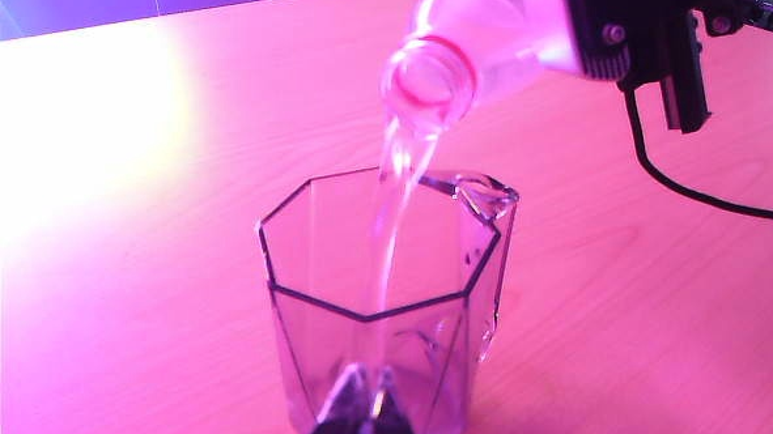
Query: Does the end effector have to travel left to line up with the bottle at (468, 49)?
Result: nope
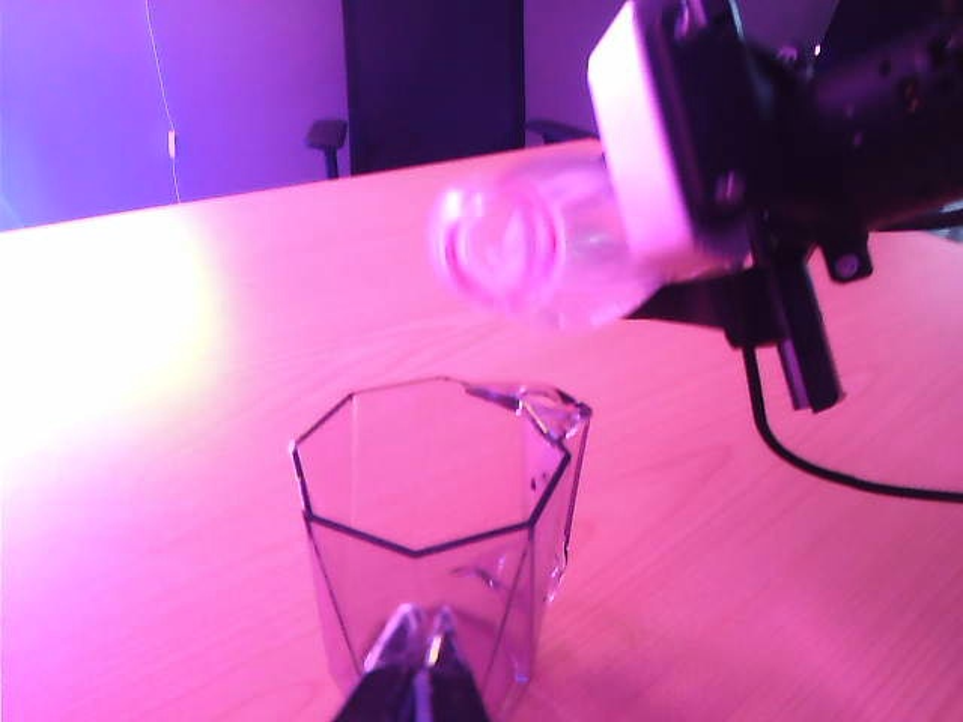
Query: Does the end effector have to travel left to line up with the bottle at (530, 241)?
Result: nope
